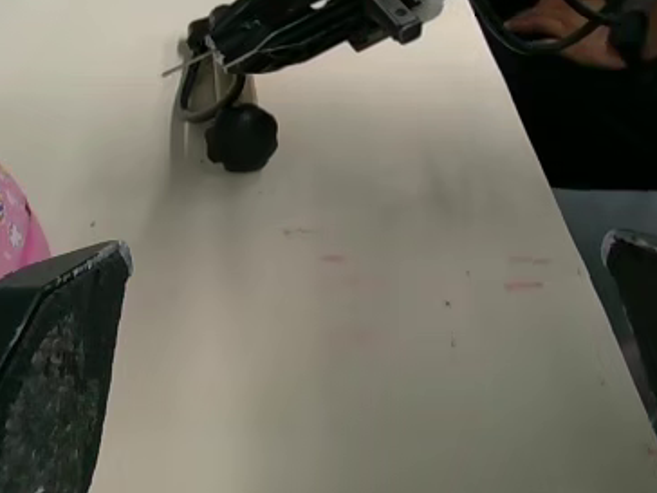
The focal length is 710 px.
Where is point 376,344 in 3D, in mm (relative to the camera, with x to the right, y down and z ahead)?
(22, 45, 337)

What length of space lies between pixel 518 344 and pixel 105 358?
0.279 meters

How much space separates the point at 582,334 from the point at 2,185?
26.6 centimetres

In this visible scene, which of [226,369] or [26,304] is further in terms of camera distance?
[226,369]

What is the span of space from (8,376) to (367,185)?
1.193ft

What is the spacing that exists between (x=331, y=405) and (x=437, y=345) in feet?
0.201

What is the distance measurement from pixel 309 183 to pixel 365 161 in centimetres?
4.1

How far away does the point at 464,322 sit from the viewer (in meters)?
0.350

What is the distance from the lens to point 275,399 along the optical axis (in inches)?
12.22

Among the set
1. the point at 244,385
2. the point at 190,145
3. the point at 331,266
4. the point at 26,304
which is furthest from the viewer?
the point at 190,145

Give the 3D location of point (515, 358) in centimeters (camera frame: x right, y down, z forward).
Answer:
(8.6, 5.1, 33.6)

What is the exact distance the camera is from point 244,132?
1.346ft

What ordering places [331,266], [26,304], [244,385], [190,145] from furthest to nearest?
[190,145], [331,266], [244,385], [26,304]

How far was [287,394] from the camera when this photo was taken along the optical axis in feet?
1.028

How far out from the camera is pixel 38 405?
7.0 cm

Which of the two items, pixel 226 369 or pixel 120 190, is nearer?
pixel 226 369

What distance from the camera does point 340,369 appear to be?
325 millimetres

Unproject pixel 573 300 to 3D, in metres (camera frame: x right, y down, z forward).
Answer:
(0.123, 0.027, 0.363)

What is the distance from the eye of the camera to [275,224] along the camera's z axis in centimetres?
39.2

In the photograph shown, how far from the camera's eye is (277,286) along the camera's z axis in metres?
0.360

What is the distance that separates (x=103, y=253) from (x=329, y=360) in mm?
243

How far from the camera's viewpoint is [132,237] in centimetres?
37.6
